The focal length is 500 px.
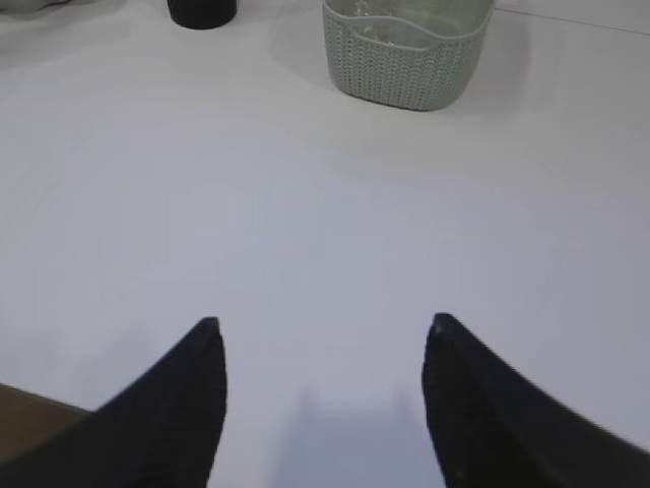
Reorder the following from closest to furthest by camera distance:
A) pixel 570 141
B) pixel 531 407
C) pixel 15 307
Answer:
pixel 531 407 < pixel 15 307 < pixel 570 141

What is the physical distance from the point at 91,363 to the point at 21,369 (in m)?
0.04

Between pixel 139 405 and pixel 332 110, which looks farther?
pixel 332 110

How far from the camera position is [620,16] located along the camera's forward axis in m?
0.62

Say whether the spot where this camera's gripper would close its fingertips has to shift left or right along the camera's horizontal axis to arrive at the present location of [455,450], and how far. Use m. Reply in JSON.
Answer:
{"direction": "right", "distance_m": 0.026}

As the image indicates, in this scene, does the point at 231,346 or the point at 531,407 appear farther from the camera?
the point at 231,346

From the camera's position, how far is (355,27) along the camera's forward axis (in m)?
0.44

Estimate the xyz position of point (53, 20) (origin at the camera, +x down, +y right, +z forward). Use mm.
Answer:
(-237, -318, 583)

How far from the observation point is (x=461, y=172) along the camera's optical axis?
45.5cm

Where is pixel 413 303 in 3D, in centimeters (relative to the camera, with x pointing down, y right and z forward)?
(5.8, 6.5, 37.3)

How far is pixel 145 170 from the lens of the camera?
0.45 m

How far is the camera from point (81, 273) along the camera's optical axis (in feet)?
1.25

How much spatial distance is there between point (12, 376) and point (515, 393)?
0.35 metres

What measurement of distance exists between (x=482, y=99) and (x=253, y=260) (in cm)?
29.9

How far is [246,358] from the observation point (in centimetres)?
34.4

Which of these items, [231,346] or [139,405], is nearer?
[139,405]

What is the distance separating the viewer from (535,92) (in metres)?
0.53

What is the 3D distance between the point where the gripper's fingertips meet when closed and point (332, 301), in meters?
0.25

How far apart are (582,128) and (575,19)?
19.8 centimetres

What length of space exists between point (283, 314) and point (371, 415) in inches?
3.65

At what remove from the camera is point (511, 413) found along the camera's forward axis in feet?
0.25

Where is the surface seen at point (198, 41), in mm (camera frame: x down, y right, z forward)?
(-208, -145, 566)

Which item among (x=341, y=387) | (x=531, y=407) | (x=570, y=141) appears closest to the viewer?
(x=531, y=407)

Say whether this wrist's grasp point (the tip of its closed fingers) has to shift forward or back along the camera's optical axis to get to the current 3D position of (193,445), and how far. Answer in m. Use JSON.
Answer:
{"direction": "back", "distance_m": 0.028}

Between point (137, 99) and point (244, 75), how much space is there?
111mm

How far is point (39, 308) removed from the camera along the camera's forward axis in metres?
0.36

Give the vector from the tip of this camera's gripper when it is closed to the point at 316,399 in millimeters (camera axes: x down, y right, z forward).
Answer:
(89, -6, 208)
